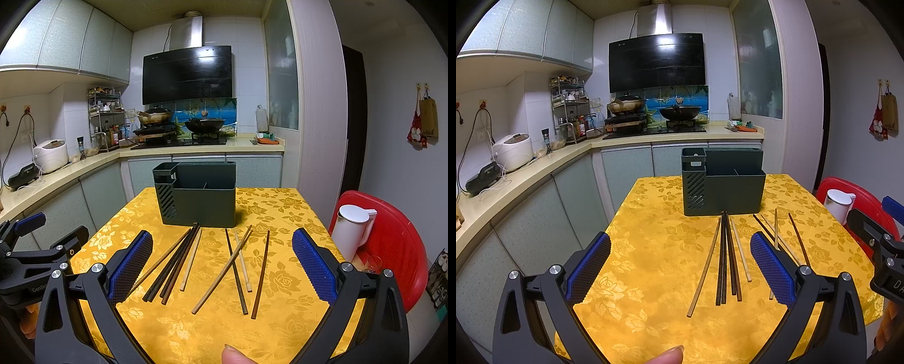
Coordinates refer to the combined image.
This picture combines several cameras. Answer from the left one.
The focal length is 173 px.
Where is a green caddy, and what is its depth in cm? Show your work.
Position in the image: (199, 196)
Edge pixels: (194, 161), (194, 225)
Span in pixels = 225 - 161 = 64 px
Actual span: about 17.0 cm
Distance = focal length * actual span / span in pixels = 173 * 17.0 / 64 = 46.0 cm
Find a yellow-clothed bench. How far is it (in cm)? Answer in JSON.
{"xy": [280, 322], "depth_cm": 19.4}
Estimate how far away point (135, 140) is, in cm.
144.4
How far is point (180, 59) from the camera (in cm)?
123.6
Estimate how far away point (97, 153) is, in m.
1.195
